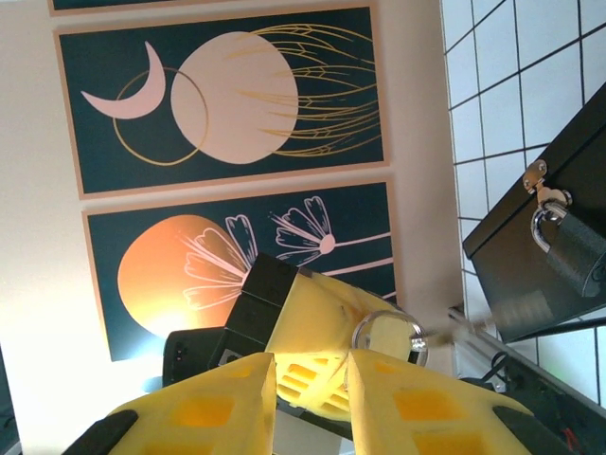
Counting only the direction the gripper points, the black box at pixel (521, 285) is ahead of the jaw tips by 13.7 cm.
Taken left-right from the claw, the padlock at pixel (570, 245) is located 13.0 cm right.
The black box at pixel (521, 285) is positioned to the gripper's right.
Seen from the camera, the padlock at pixel (570, 245) lies at a depth of 18.3 cm.
